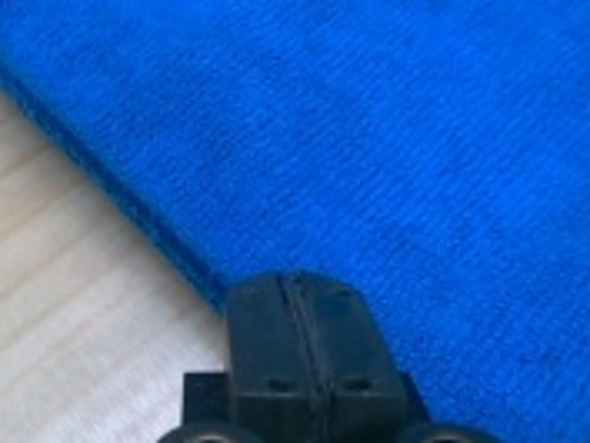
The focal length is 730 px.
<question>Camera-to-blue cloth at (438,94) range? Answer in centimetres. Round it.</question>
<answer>14 cm.</answer>
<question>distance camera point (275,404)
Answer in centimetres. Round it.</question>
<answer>8 cm.</answer>
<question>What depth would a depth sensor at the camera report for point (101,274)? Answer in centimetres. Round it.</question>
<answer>13 cm.</answer>
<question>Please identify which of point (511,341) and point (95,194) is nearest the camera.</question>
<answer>Point (511,341).</answer>
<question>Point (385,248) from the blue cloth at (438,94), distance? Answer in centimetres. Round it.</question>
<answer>4 cm.</answer>
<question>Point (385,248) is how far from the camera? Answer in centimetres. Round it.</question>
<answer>12 cm.</answer>
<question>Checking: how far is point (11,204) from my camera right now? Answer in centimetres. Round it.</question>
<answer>13 cm.</answer>
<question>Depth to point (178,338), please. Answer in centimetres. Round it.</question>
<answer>12 cm.</answer>
